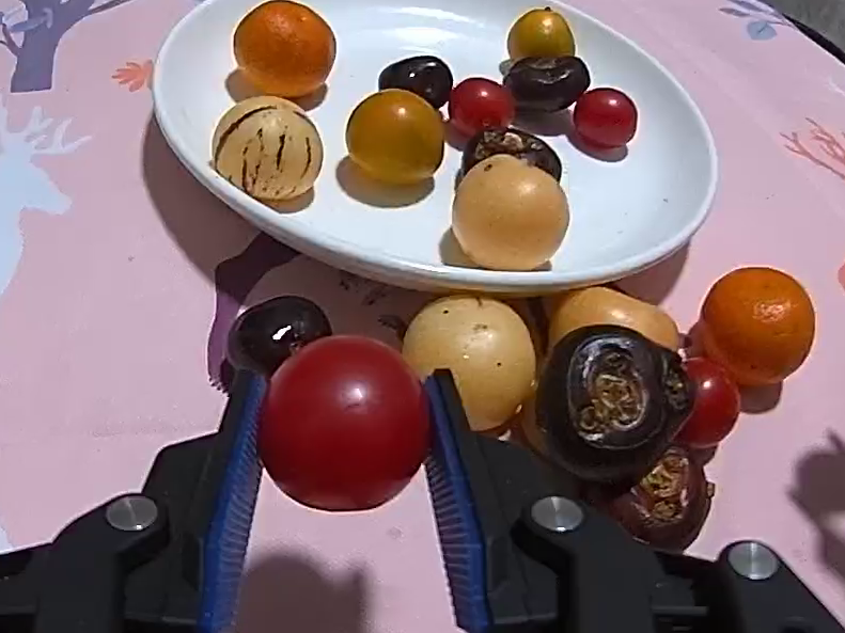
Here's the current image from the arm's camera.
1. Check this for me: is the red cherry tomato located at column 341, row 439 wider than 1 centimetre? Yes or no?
Yes.
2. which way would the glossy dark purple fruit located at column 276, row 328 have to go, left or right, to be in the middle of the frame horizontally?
right
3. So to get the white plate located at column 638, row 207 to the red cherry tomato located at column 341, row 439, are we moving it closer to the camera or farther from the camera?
closer
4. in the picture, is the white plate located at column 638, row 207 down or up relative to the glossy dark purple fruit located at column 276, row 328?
up
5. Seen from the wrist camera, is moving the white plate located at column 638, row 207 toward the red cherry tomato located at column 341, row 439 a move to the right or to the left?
left
